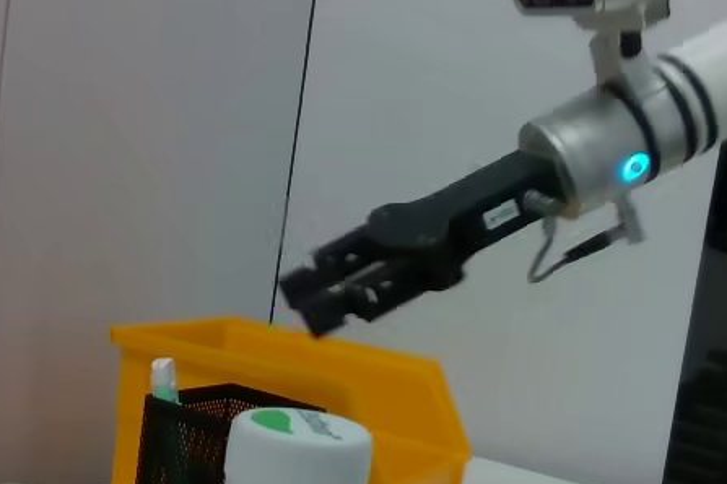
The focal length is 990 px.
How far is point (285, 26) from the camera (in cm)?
93.0
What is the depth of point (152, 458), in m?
0.514
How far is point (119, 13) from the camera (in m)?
0.714
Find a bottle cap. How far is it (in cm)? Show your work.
Location: (296, 463)
Edge pixels: (227, 455), (367, 476)
Size in the image = √((367 - 227)² + (476 - 455)²) = 142 px
Actual size ≈ 3.1 cm
Distance = focal length · actual size / size in the image = 990 · 3.1 / 142 = 21.6 cm
